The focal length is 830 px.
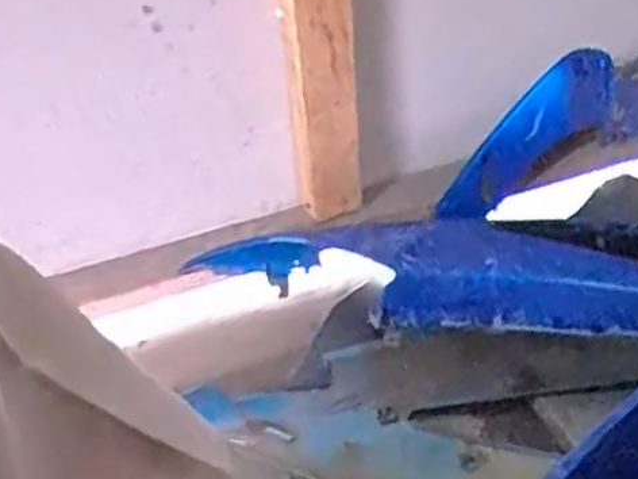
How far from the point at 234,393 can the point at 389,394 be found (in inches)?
6.98

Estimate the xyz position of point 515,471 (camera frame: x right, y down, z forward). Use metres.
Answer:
(0.184, 0.217, 0.785)

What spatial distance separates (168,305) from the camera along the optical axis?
35.28 inches

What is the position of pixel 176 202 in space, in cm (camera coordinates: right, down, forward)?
(-17.2, -4.5, 101.2)

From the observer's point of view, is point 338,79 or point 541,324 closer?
point 541,324

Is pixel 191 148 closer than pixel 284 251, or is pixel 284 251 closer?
pixel 284 251

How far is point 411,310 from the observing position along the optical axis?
751 millimetres

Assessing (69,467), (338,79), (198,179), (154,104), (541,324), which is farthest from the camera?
(198,179)

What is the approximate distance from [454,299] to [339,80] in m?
0.244

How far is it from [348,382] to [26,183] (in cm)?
41.6

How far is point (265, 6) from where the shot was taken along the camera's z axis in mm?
870

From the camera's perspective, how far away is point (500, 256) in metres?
0.753

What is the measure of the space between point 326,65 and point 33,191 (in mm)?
375

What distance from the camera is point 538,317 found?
2.401ft

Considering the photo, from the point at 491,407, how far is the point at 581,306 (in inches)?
6.73

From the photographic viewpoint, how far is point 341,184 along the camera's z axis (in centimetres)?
88.8

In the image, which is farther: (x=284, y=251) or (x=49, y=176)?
(x=49, y=176)

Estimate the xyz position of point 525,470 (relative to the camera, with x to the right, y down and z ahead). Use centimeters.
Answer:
(19.3, 21.6, 78.4)

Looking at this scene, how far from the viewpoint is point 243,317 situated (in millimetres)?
943

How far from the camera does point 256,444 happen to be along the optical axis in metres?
0.843

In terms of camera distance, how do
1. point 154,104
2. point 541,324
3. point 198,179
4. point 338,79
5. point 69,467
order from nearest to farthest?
point 69,467
point 541,324
point 338,79
point 154,104
point 198,179

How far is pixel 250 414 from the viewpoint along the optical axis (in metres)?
0.845

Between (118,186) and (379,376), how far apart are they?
385 millimetres
